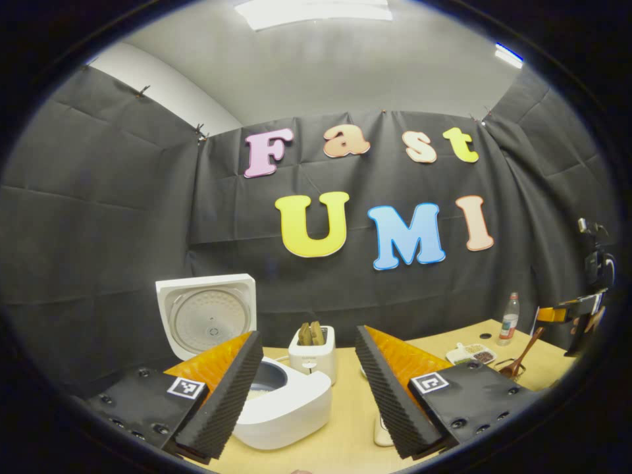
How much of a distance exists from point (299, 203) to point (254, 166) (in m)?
0.39

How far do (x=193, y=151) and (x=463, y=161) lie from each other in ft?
5.49

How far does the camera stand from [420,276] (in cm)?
84.0

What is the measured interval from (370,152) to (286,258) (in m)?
0.74

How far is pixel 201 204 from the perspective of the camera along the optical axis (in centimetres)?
109.0

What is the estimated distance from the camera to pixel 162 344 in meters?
0.68

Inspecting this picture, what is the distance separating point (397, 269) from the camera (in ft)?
2.85

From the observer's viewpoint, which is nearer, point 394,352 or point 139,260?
point 394,352

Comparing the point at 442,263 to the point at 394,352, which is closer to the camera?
the point at 394,352

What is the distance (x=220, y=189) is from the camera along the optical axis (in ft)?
3.58

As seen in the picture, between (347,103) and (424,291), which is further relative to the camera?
(347,103)

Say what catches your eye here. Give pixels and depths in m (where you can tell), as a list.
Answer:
- toaster (311, 352): 0.508 m
- table (341, 434)
- open rice cooker (282, 405)

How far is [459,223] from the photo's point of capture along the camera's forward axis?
0.84 m

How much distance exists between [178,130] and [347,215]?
1.21m

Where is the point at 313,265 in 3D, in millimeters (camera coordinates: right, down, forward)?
(-13, 146, 935)

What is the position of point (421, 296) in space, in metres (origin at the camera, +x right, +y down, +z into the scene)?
(0.474, 0.297, 0.820)

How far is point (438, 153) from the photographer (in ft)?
3.03

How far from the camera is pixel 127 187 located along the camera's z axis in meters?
0.64
